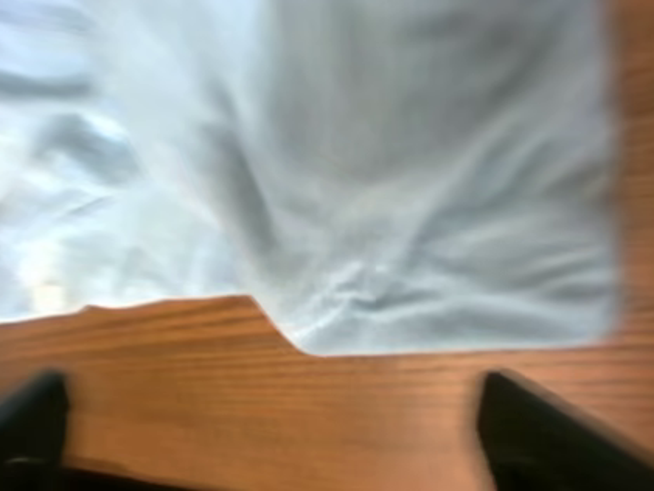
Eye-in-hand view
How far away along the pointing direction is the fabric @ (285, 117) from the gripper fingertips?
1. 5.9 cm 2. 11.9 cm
2.

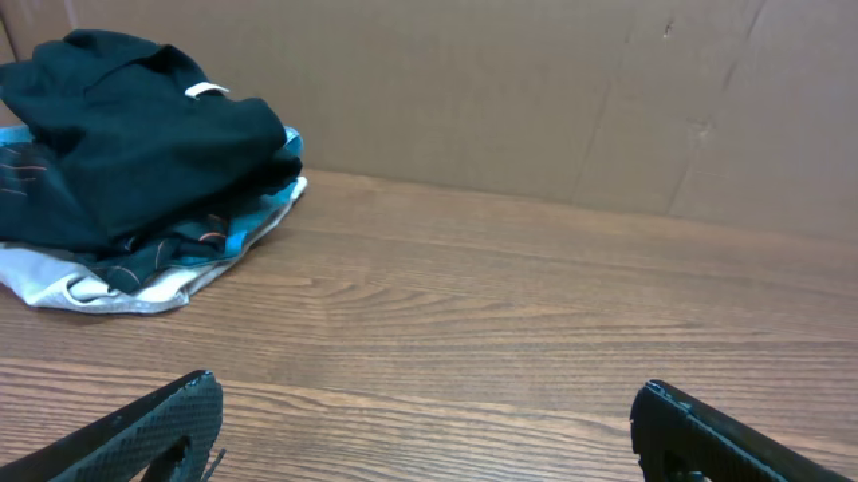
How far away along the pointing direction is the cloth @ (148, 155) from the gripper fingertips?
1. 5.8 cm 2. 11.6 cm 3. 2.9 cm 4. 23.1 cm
4.

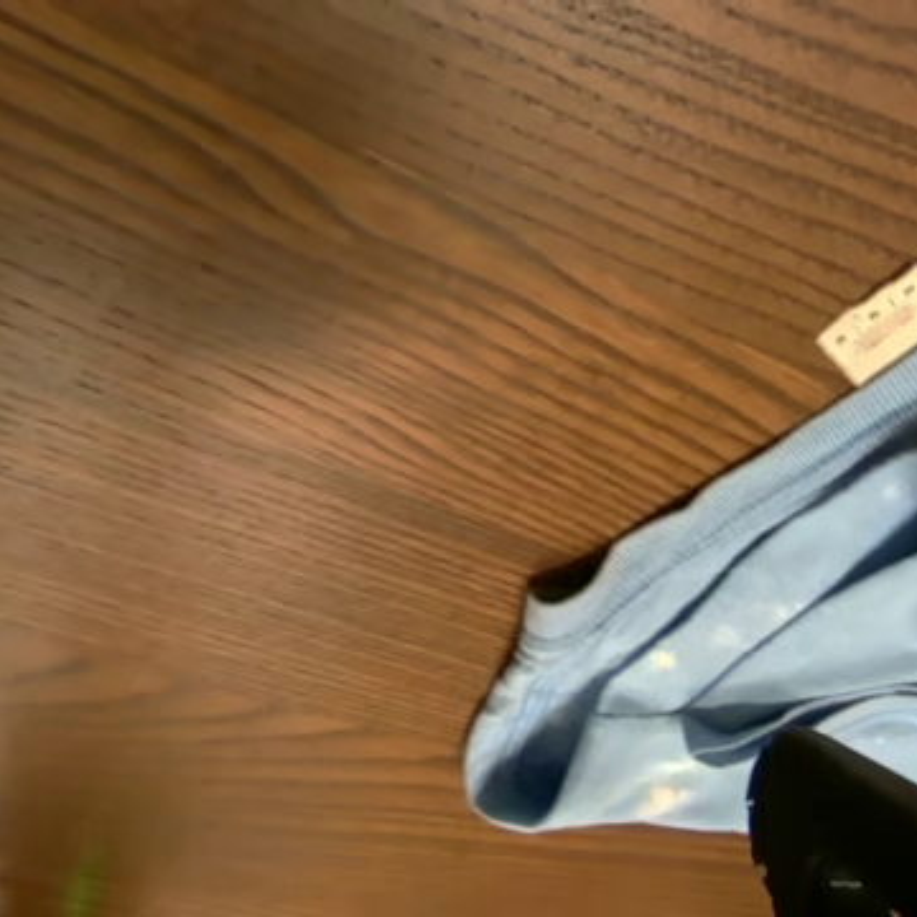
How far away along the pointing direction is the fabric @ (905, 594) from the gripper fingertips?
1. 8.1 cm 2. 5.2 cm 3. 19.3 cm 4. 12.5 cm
4.

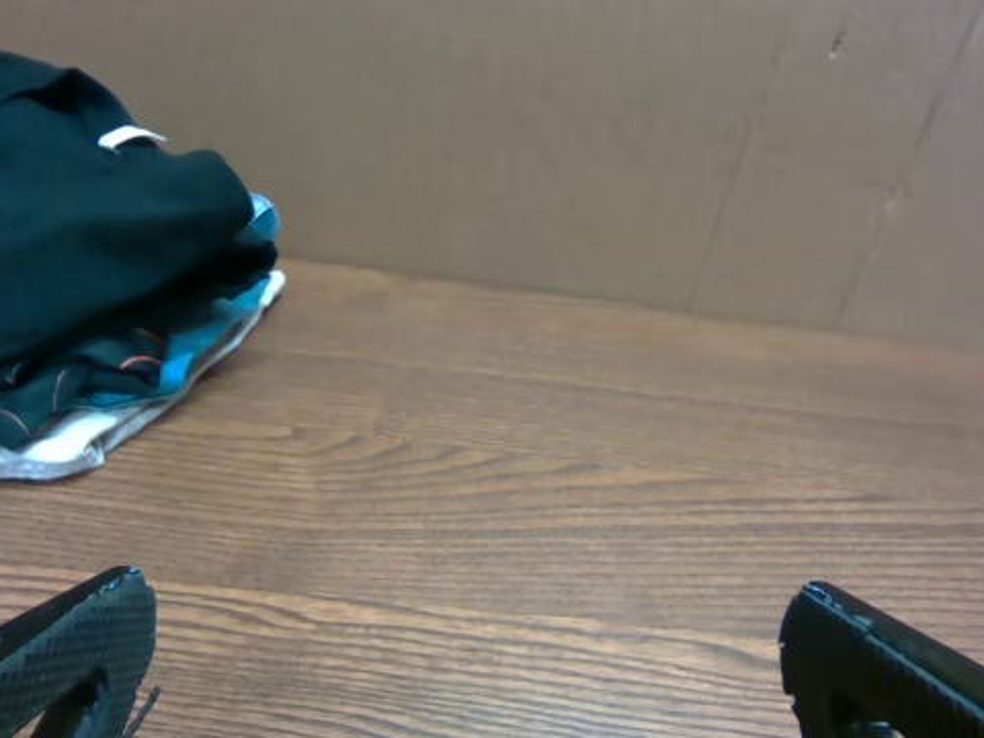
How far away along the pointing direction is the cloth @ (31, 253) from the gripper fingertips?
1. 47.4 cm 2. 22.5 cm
2.

